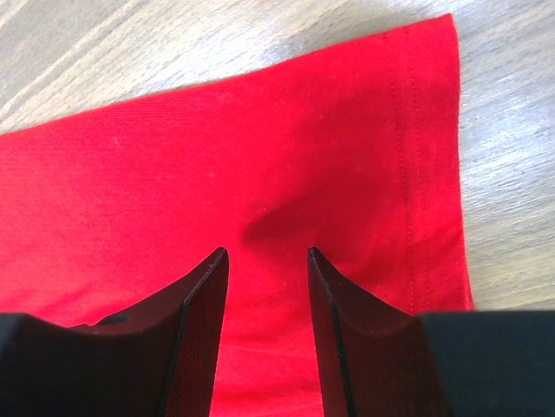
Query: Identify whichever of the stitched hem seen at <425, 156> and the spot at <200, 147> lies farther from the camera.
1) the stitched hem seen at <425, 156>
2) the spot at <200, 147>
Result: 2
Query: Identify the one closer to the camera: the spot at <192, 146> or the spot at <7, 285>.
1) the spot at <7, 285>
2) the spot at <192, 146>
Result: 2
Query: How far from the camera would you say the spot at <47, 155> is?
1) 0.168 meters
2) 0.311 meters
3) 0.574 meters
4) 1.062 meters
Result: 1
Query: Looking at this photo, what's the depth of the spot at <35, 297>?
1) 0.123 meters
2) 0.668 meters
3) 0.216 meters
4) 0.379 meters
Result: 3
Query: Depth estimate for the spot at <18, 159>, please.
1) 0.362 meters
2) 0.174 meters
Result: 2
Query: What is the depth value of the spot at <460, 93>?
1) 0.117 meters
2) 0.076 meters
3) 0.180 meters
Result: 1
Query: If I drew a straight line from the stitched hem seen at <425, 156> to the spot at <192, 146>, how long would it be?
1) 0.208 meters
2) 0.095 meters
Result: 2
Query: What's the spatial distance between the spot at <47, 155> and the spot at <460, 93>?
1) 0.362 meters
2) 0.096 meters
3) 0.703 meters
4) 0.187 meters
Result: 4
